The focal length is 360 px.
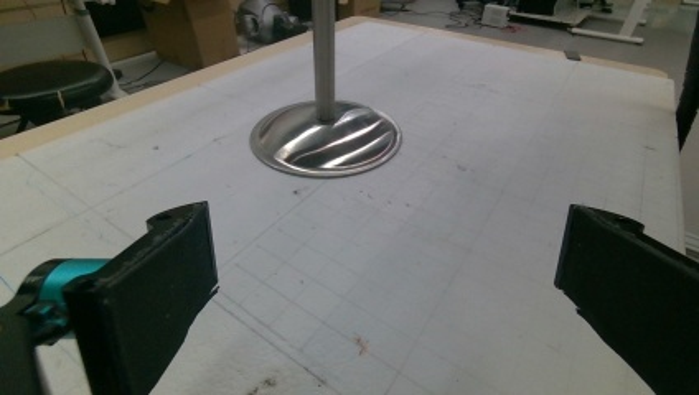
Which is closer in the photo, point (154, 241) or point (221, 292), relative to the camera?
point (154, 241)

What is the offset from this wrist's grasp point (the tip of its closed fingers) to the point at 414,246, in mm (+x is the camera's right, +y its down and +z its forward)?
(35, 27, 130)

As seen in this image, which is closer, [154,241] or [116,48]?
[154,241]

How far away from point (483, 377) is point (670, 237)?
19.2 cm

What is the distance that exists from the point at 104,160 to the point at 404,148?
0.271 meters

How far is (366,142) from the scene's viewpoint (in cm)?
33.4

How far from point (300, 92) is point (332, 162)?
0.168 metres

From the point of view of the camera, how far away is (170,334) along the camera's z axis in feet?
0.235

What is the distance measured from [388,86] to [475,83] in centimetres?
11.8

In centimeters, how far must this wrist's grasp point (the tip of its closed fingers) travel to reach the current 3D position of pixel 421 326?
10.9

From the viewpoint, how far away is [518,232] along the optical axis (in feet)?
0.832

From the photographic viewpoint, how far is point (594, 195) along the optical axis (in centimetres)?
29.0

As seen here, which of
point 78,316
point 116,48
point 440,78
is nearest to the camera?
point 78,316

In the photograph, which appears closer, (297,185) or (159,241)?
(159,241)

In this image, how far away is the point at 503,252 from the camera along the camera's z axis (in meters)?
0.238

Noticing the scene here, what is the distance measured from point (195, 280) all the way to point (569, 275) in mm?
82

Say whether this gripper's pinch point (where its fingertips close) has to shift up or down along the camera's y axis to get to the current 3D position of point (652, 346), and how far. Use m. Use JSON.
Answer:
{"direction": "down", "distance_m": 0.017}

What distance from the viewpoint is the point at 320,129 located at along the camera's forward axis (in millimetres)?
341

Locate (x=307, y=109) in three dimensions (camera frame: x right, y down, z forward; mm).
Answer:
(-42, -90, 371)

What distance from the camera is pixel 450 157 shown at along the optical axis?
331mm

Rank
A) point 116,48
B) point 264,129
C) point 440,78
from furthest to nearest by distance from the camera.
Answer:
point 116,48, point 440,78, point 264,129

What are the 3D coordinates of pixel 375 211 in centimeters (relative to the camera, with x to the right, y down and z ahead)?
(2.0, 1.1, 26.8)

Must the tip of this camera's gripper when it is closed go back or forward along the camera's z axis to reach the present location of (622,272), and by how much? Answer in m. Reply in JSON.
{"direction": "back", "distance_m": 0.050}

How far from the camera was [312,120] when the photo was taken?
1.151 ft

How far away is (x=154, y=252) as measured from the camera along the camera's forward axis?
66mm

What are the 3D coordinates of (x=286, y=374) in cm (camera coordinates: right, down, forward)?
(-3.0, 8.7, 17.3)

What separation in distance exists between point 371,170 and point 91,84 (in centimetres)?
102.9
